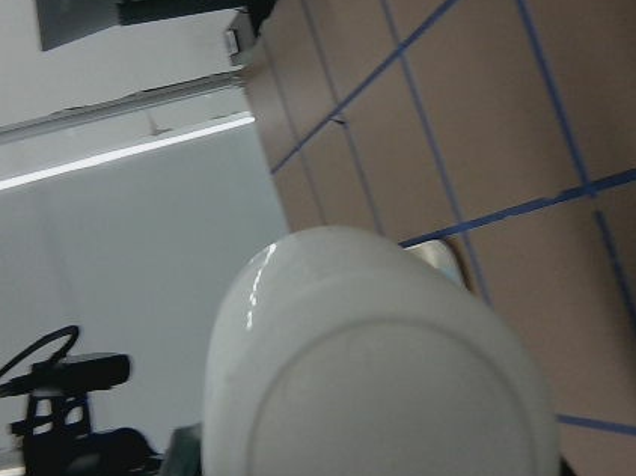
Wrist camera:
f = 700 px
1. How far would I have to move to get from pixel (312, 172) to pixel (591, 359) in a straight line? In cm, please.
69.4 cm
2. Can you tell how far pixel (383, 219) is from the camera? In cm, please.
108.4 cm
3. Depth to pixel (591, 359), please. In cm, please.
72.9 cm
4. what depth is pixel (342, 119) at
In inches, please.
43.6 in
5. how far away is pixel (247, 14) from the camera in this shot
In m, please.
1.372 m
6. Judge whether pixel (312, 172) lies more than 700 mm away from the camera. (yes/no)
Yes
